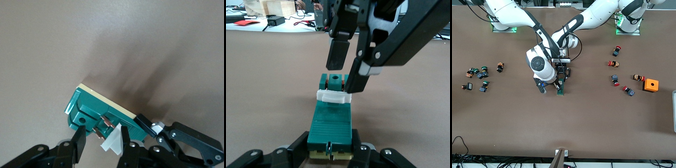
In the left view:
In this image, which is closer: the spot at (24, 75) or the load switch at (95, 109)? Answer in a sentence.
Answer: From the camera's viewpoint, the closer of the spot at (24, 75) and the load switch at (95, 109) is the load switch at (95, 109).
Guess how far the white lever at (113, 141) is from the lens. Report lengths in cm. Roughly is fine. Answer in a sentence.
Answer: Measured from the camera, the white lever at (113, 141) is 17cm away.
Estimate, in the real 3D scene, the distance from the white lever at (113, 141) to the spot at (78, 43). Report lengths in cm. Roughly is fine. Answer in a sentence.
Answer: The real-world distance between the white lever at (113, 141) and the spot at (78, 43) is approximately 14cm.
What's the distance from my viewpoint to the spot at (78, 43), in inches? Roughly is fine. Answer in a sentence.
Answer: In this image, the depth of the spot at (78, 43) is roughly 7in.
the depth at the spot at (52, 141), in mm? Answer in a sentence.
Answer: The distance between the lens and the spot at (52, 141) is 245mm.
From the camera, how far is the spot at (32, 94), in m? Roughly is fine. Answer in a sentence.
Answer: The distance from the camera to the spot at (32, 94) is 0.22m.
